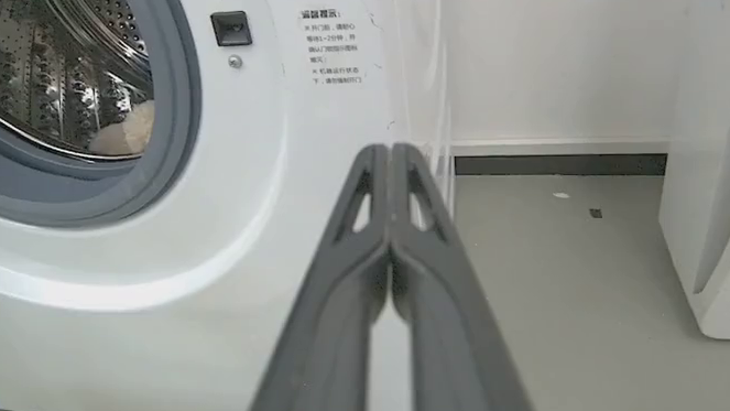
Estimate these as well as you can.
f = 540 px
Q1. Estimate how far from the lens point (630, 353) is. Roughly is fine. Say it as you would aloud.
A1. Sixty-seven centimetres.

Q2. Work out whether point (184, 224) or point (620, 399) is the more distant one.
A2. Point (620, 399).

Q3. Could you estimate how far point (237, 318) is from the camera? Roughly is fine. Say it as you would aloud.
A3. Forty-eight centimetres.

Q4. nearer the camera? point (30, 364) or point (329, 13)
A4. Point (329, 13).

Q5. In this photo, does point (65, 180) lie less than 30 centimetres from the point the shot was taken from? Write 1 for yes and 0 for no.
A5. 0

